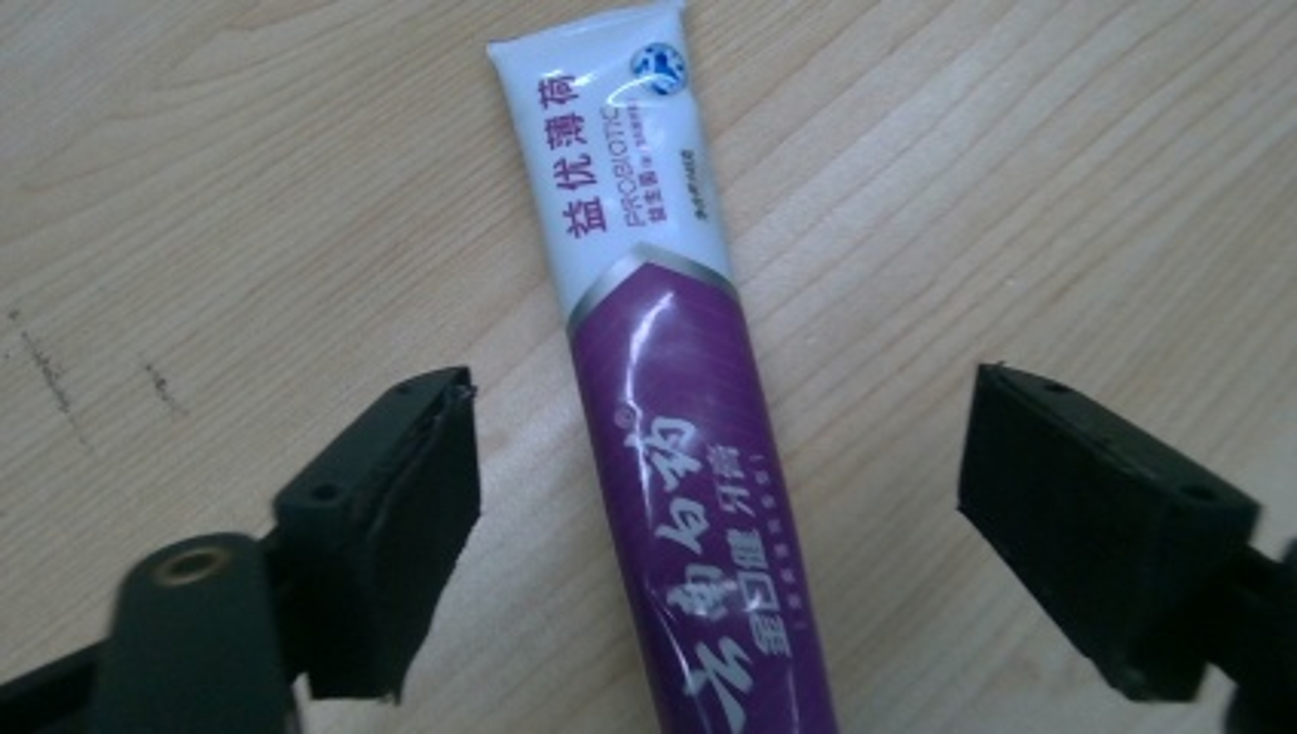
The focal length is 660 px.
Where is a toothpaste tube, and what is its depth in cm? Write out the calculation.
Pixel: (598, 71)
Edge pixels: (585, 401), (752, 364)
Apparent size = √((752 - 585)² + (401 - 364)²) = 171 px
Real size ≈ 3.3 cm
Distance from the camera = focal length × real size / apparent size = 660 × 3.3 / 171 = 12.7 cm
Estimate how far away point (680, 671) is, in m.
0.112
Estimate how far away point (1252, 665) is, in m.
0.062
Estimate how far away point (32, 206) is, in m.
0.159
